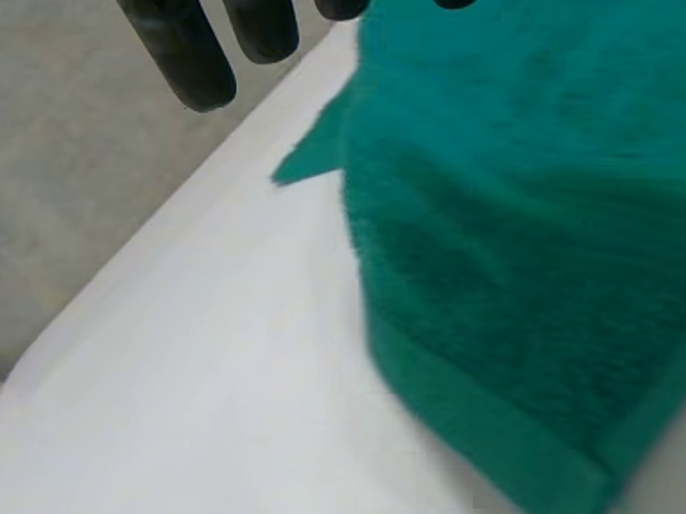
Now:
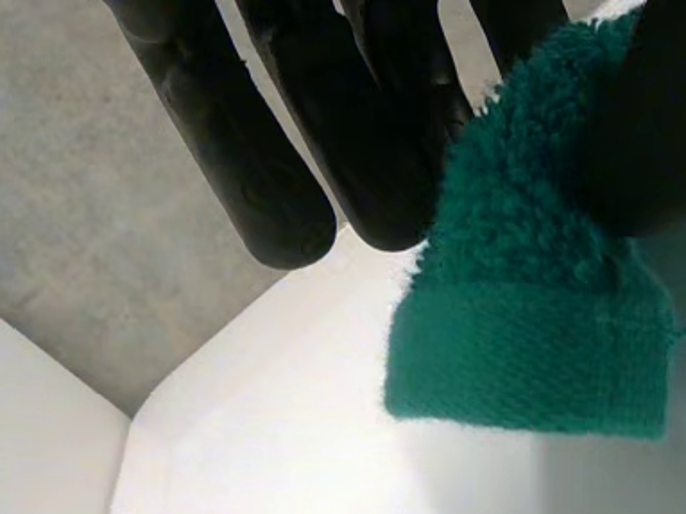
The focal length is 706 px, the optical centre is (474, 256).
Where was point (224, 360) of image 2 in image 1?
[91, 307]
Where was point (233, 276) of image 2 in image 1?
[95, 222]
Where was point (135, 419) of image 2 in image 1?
[5, 384]
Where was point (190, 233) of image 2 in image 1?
[40, 180]
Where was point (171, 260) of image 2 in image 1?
[22, 211]
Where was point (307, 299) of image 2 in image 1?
[169, 233]
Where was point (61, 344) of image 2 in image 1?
out of view
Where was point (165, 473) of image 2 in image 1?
[28, 424]
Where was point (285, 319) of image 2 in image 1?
[149, 256]
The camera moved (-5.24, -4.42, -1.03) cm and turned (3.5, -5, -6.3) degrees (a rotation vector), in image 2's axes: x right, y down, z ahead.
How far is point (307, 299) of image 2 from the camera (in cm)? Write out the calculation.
In image 1: (169, 233)
Lens distortion: small
Without the rotation = (169, 233) rotated by (-3.5, 5, 6.3) degrees = (242, 247)
Disparity in x = 242 - 307 = -65 px
Pixels from centre = 242 - 474 = -232 px
Depth = (focal length × move right - pixels from centre × move ahead) / disparity = (706 × (-5.24) - (-232) × (-1.03)) / (-65) = (-3699.44 - 238.96) / (-65) = -3938.4 / (-65) = 60.6 cm
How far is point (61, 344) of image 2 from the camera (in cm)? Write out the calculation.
In image 1: out of view, so can't triangulate
Depth by eye ≈ 64.1 cm
